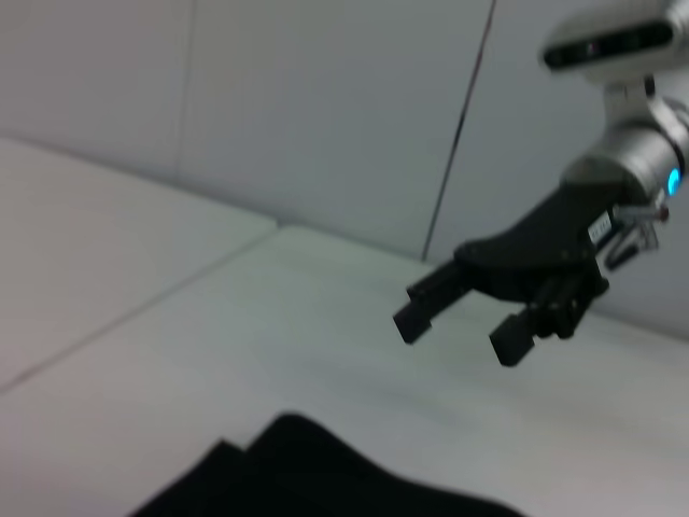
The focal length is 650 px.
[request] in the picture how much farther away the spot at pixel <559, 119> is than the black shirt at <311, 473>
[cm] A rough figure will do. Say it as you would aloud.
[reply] Thirty-two centimetres
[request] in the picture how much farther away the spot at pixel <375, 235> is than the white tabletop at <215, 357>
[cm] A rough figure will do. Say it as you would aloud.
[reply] Thirty centimetres
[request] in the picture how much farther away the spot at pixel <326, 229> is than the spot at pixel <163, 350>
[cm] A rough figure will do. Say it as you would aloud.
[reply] Thirty-three centimetres
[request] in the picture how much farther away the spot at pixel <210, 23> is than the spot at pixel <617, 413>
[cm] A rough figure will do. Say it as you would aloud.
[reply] Twenty-three centimetres
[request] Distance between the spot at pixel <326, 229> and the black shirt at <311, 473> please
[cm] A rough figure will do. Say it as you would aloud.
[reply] Fifty centimetres
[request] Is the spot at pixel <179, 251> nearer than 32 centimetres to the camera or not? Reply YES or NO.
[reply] NO
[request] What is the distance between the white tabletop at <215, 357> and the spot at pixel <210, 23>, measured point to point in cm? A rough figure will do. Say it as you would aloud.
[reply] Forty-nine centimetres
